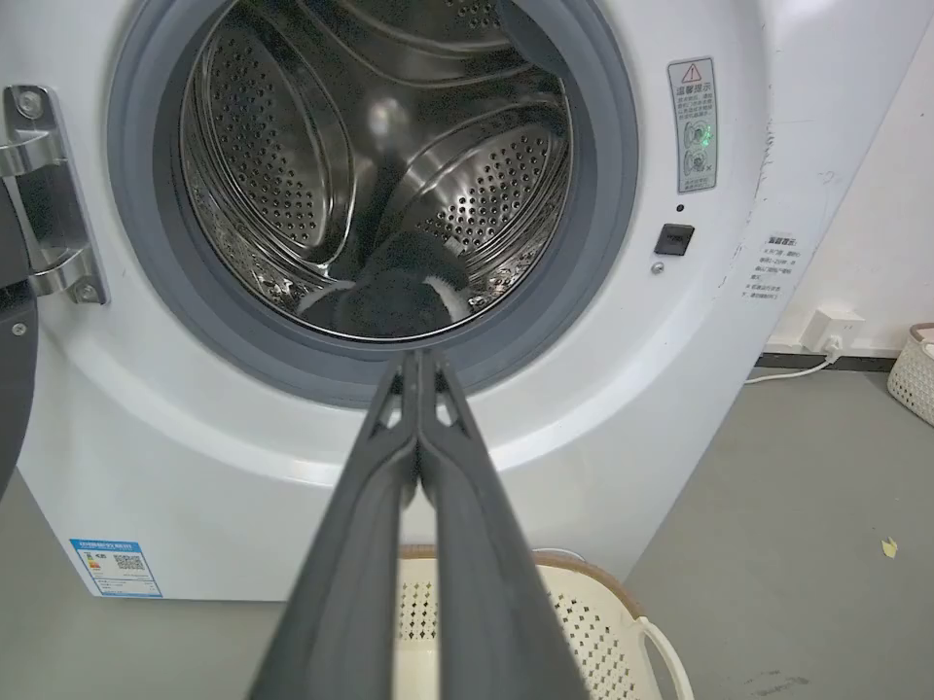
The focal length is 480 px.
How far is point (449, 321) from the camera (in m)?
0.525
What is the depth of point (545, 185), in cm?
68.1
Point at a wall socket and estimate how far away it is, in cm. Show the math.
Pixel: (834, 322)
Edge pixels: (821, 353), (843, 309)
Size in the image = √((843 − 821)² + (353 − 309)²) = 49 px
Physical size ≈ 10.2 cm
Distance from the camera = focal length × physical size / size in the image = 480 × 10.2 / 49 = 99.9 cm
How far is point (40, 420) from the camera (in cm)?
37.0
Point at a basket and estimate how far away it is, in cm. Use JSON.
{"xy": [609, 628], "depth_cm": 46.3}
